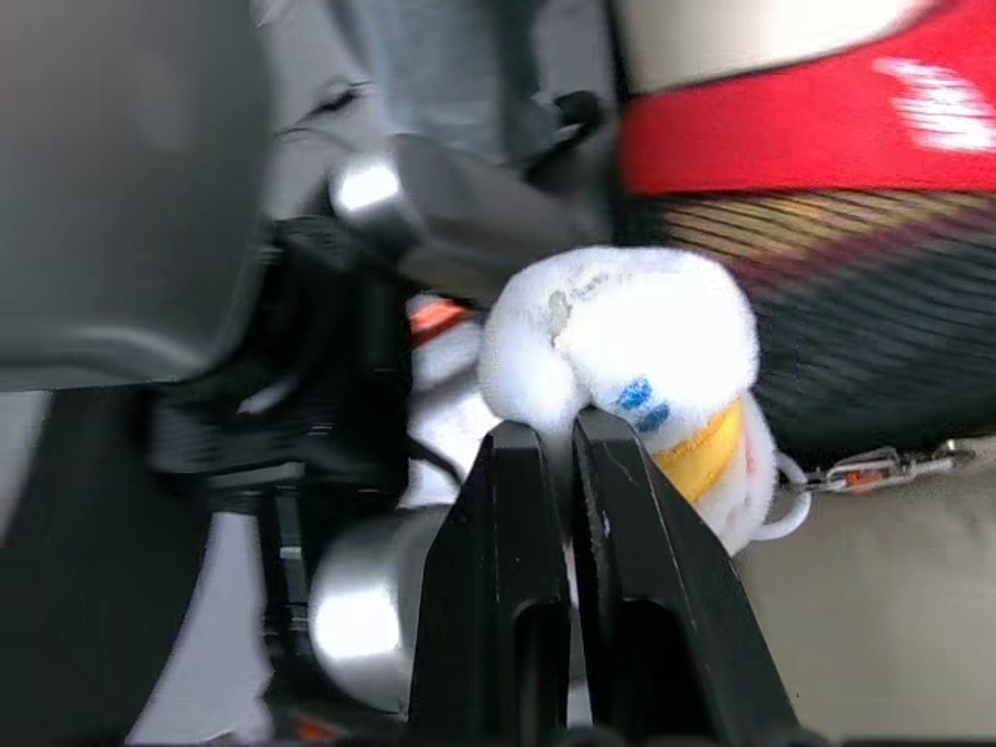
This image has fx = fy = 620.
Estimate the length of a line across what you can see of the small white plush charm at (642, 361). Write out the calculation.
Physical size: about 5.8 cm
Edge pixels: (507, 284), (772, 436)
Apparent size = sqrt((772 - 507)^2 + (436 - 284)^2) = 305 px
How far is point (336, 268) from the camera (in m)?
0.25
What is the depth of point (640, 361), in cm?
9.4
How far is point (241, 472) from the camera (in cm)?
23.9
